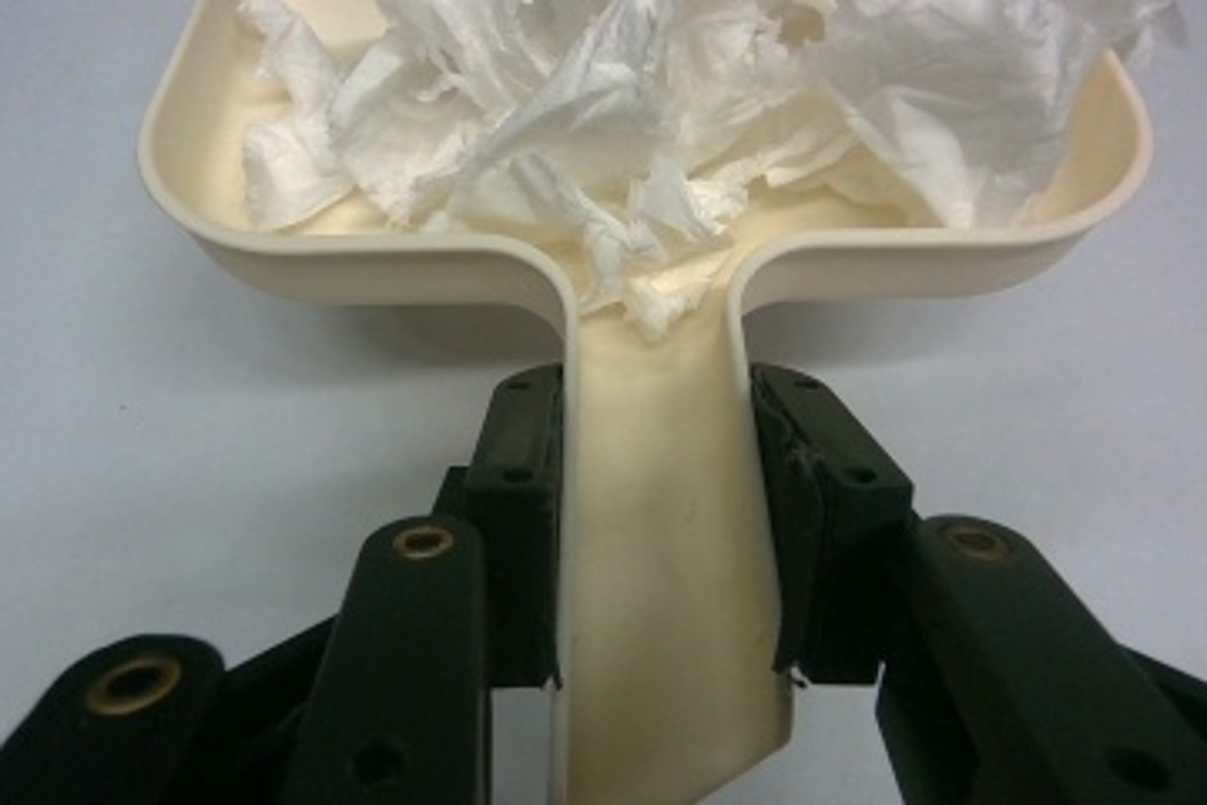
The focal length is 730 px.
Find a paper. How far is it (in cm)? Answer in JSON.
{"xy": [585, 125], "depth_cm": 11.3}
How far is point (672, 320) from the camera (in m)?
0.109
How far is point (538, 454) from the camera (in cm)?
7.9
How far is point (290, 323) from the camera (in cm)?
18.5
